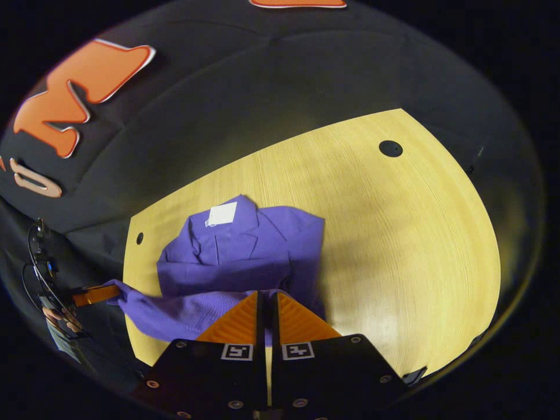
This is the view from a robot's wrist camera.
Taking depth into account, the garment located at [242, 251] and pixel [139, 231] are 51 centimetres apart.
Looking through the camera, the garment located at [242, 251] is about 36 centimetres away.
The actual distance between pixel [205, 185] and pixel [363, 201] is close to 43 centimetres.
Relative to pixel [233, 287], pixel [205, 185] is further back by 20 centimetres.
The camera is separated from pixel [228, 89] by 25 centimetres.
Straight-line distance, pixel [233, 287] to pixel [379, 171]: 39 centimetres.
